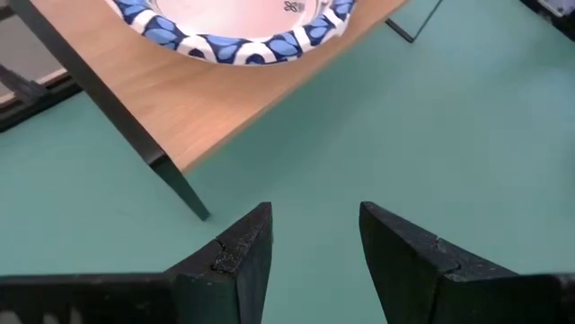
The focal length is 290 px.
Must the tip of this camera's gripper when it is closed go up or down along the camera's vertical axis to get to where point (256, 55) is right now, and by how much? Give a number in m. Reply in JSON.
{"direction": "up", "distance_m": 0.083}

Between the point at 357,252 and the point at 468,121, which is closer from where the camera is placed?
the point at 357,252

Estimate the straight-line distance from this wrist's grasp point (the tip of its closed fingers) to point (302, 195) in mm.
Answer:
261

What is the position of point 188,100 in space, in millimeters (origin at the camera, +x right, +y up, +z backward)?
(-77, 49, -220)

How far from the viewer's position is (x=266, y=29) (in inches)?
8.96

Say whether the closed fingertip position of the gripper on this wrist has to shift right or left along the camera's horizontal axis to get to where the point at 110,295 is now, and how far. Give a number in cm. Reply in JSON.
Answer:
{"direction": "left", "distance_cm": 3.2}

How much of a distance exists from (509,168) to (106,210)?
1.811ft

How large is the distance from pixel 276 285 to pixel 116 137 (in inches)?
10.43

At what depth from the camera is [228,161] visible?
0.37 metres

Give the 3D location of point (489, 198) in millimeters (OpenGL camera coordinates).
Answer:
(283, -48, -410)

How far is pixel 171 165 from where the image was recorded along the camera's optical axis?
0.580 feet

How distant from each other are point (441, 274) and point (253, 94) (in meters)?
0.20

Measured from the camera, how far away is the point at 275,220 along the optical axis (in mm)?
351

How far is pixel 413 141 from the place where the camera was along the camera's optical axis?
428mm

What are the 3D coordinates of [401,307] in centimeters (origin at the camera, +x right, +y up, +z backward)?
(2.9, -3.7, -7.5)

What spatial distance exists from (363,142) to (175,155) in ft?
0.92

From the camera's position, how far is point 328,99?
43.4 cm

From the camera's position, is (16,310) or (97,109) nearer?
(16,310)

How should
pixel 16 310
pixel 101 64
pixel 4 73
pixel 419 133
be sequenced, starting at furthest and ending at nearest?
1. pixel 419 133
2. pixel 4 73
3. pixel 101 64
4. pixel 16 310

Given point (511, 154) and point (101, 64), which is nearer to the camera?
point (101, 64)

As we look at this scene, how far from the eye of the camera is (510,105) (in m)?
0.49

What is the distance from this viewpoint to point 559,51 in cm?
56.1

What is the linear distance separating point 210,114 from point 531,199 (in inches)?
18.37

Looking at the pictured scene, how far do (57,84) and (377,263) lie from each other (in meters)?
0.43

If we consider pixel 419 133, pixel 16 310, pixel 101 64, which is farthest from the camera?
pixel 419 133

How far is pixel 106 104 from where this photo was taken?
6.72 inches

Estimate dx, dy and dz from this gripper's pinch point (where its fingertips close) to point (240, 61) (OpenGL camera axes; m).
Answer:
(-0.039, 0.079, -0.061)
